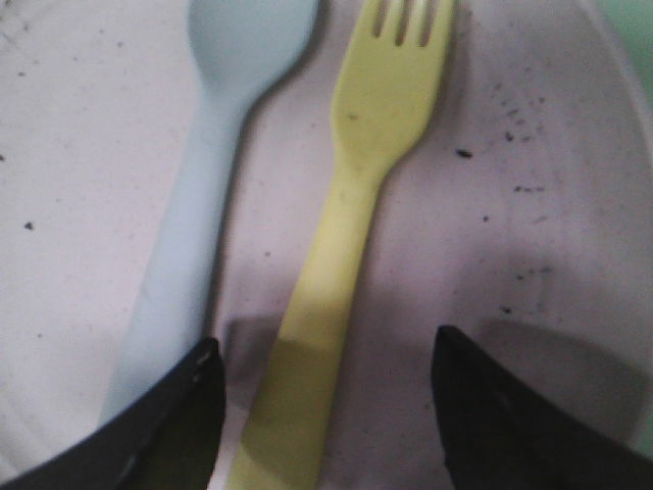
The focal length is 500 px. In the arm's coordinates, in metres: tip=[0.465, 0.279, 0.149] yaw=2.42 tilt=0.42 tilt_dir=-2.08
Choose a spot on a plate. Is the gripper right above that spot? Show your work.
Plate: at (515, 244)
Going straight down, the gripper lands at: (338, 365)
Gap right in the picture ≈ 0.046 m
Gap up in the picture ≈ 0.028 m
Picture right, in the arm's axes = (cos(yaw), sin(yaw)) = (cos(2.42), sin(2.42)) = (-0.751, 0.661)
Picture up, in the arm's axes = (-sin(yaw), cos(yaw)) = (-0.661, -0.751)
Move = gap right × picture right + gap up × picture up = 0.046 × (-0.751, 0.661) + 0.028 × (-0.661, -0.751) = (-0.053, 0.009) m
Target = tip + move = (0.465, 0.279) + (-0.053, 0.009) = (0.412, 0.288) m
Length of the move = √((-0.053)² + 0.009²) = 0.054 m
Lined up (within 0.02 m)? 0.054 ≥ 0.02, so no
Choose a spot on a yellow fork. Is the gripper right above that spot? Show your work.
Yellow fork: at (391, 74)
Going straight down, the gripper lands at: (338, 365)
Gap right in the picture ≈ 0.015 m
Gap up in the picture ≈ 0.071 m
Picture right, in the arm's axes = (cos(yaw), sin(yaw)) = (cos(2.42), sin(2.42)) = (-0.751, 0.661)
Picture up, in the arm's axes = (-sin(yaw), cos(yaw)) = (-0.661, -0.751)
Move = gap right × picture right + gap up × picture up = 0.015 × (-0.751, 0.661) + 0.071 × (-0.661, -0.751) = (-0.058, -0.043) m
Target = tip + move = (0.465, 0.279) + (-0.058, -0.043) = (0.407, 0.236) m
Length of the move = √((-0.058)² + (-0.043)²) = 0.072 m
Lined up (within 0.02 m)? 0.072 ≥ 0.02, so no
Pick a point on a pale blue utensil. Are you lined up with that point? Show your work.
Pale blue utensil: at (246, 41)
Going straight down, the gripper lands at: (338, 365)
Gap right in the picture ≈ -0.022 m
Gap up in the picture ≈ 0.082 m
Picture right, in the arm's axes = (cos(yaw), sin(yaw)) = (cos(2.42), sin(2.42)) = (-0.751, 0.661)
Picture up, in the arm's axes = (-sin(yaw), cos(yaw)) = (-0.661, -0.751)
Move = gap right × picture right + gap up × picture up = -0.022 × (-0.751, 0.661) + 0.082 × (-0.661, -0.751) = (-0.038, -0.076) m
Target = tip + move = (0.465, 0.279) + (-0.038, -0.076) = (0.427, 0.203) m
Length of the move = √((-0.038)² + (-0.076)²) = 0.085 m
Lined up (within 0.02 m)? 0.085 ≥ 0.02, so no
